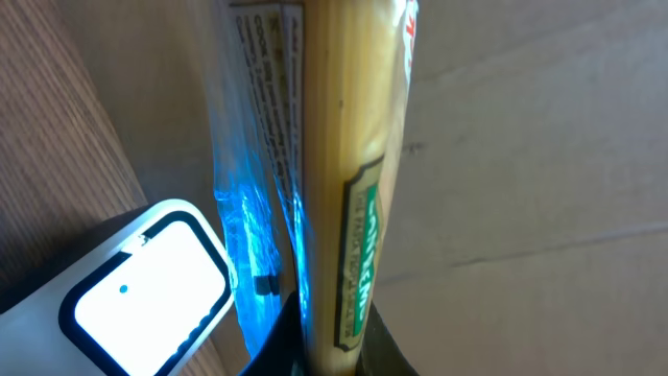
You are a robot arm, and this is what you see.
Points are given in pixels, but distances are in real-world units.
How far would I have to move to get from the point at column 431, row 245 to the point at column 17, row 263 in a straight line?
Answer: 26.7cm
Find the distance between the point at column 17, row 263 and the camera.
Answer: 19.4cm
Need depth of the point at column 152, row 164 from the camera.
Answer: 29.4cm
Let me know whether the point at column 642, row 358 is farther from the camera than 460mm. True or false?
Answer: false
